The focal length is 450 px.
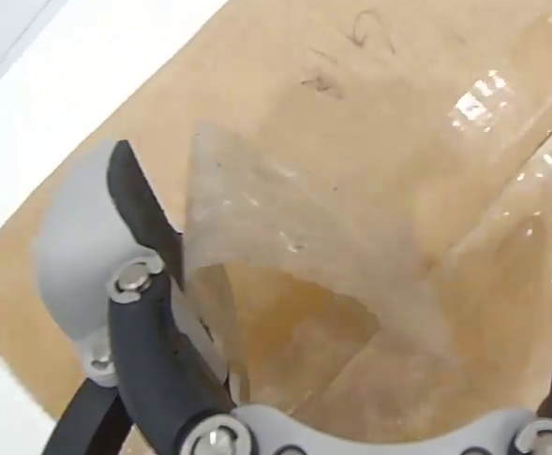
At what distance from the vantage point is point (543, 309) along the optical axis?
136 mm

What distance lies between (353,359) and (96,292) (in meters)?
0.09

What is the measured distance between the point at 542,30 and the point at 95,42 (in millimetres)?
323

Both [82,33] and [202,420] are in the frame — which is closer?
[202,420]

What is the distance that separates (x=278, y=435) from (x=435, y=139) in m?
0.11

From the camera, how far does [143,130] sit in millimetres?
164

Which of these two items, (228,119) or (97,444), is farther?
(228,119)

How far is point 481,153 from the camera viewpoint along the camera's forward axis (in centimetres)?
14.2

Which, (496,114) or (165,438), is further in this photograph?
(496,114)

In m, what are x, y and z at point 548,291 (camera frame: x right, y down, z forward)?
(0.088, 0.022, 0.135)

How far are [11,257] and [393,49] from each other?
149 mm

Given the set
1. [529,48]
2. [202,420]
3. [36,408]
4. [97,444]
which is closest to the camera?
[202,420]

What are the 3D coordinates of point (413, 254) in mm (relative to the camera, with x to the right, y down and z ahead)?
(45, 9, 146)

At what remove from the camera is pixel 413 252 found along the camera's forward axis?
0.15 m

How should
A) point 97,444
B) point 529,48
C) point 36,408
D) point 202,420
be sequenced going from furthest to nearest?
point 36,408, point 529,48, point 97,444, point 202,420

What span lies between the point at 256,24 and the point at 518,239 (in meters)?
0.12

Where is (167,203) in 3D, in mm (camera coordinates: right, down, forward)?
(-36, -8, 163)

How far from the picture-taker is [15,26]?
0.44 meters

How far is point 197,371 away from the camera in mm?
81

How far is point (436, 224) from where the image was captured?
145 mm

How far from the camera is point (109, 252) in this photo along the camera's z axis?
0.302 ft

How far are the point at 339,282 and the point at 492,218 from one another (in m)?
0.06

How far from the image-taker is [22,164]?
362mm
